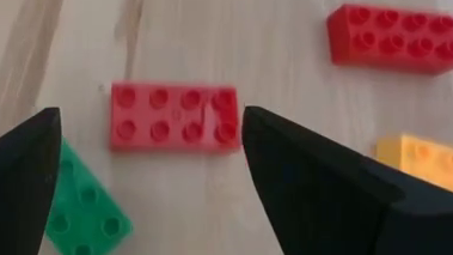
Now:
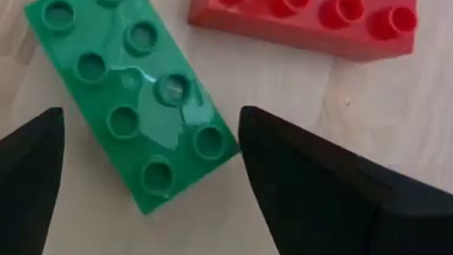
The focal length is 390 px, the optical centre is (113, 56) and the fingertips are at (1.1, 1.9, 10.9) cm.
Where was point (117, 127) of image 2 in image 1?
[57, 227]
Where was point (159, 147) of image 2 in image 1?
[82, 235]
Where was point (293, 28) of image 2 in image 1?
[166, 147]
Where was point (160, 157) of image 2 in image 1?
[83, 241]
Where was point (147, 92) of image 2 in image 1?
[71, 204]
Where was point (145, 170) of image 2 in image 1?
[75, 250]
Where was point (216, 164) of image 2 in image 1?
[119, 239]
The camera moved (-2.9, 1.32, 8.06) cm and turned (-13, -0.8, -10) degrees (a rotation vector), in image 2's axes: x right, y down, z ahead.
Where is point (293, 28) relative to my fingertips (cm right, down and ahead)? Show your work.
In image 1: (166, 147)
Lens distortion: small
Corrected for the turn = (166, 147) rotated by (13, 0.8, 10) degrees = (161, 65)
Shift in x = 161 - 293 = -132 px
Pixels from centre = 161 - 113 = 48 px
Depth = (focal length · move right - pixels from centre · move ahead) / shift = (390 · (-2.9) - 48 · 8.06) / (-132) = (-1131 - 386.88) / (-132) = -1517.88 / (-132) = 11.5 cm
Right of the camera = (x - centre x) · depth / focal length = (293 - 113) · 11.5 / 390 = 5.3 cm
Down from the camera = (y - centre y) · depth / focal length = (28 - 56) · 11.5 / 390 = -0.8 cm
Offset = (right, down, depth) - fingertips = (5.3, -0.8, 11.5) - (1.1, 1.9, 10.9) = (4.2, -2.7, 0.6) cm
Between the fingers? no
